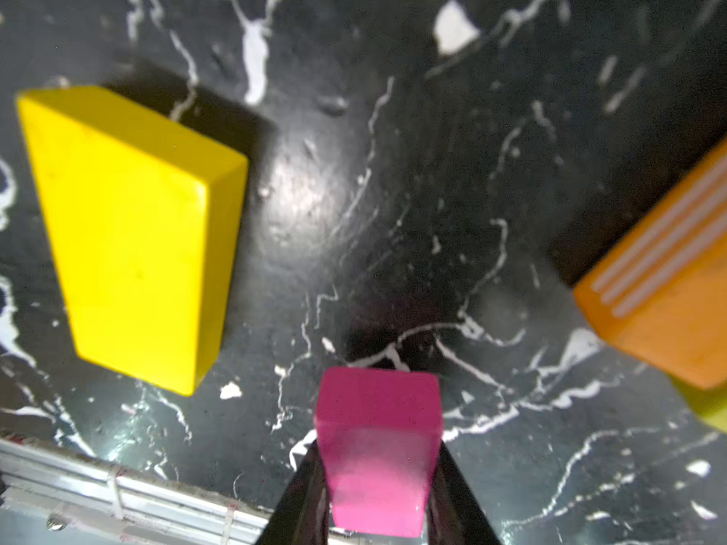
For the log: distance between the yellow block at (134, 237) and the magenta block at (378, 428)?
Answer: Around 0.060 meters.
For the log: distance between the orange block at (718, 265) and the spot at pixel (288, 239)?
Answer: Around 0.077 meters.
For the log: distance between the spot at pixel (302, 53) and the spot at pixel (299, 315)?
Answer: Around 0.055 meters.
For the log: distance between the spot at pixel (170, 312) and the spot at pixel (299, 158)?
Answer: Around 0.041 meters.
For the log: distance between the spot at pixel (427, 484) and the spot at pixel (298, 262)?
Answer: Around 0.063 meters.
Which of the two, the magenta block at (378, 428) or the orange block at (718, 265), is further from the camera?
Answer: The magenta block.
